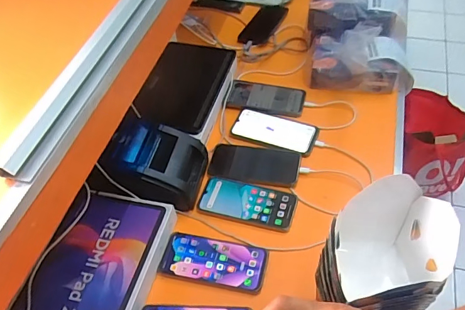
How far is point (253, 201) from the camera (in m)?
0.689
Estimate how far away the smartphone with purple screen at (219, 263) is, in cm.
63.9
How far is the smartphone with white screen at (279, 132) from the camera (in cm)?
79.6
